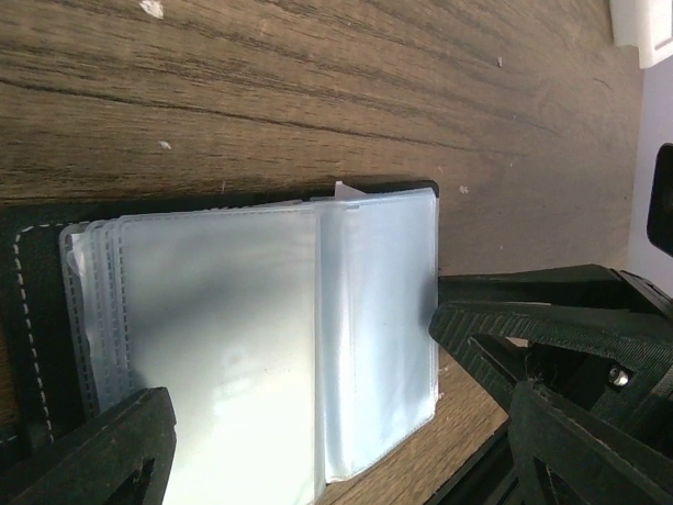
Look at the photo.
### What's the depth of point (591, 359) in this frame in inches? Answer in a sentence.
The picture puts point (591, 359) at a depth of 6.1 inches.

### For the log: distance between point (545, 222) and point (346, 395) in inches? Answer in a sentence.
The Euclidean distance from point (545, 222) to point (346, 395) measures 9.2 inches.

### Length of the straight line joining point (79, 27) and point (489, 272) in inches? Answer in a sentence.
The distance of point (79, 27) from point (489, 272) is about 8.6 inches.

### Check whether the distance from the camera to point (79, 27) exceeds 2 inches.
Yes.

### Is point (298, 51) further away from the camera than point (545, 222)?
No.

### Let me know the depth of point (489, 272). Give it in inches. Answer in a sentence.
Point (489, 272) appears at a camera distance of 9.7 inches.

### From this vantage point, how far off is point (346, 395) in inches? Answer in a sentence.
Measured from the camera, point (346, 395) is 5.6 inches away.

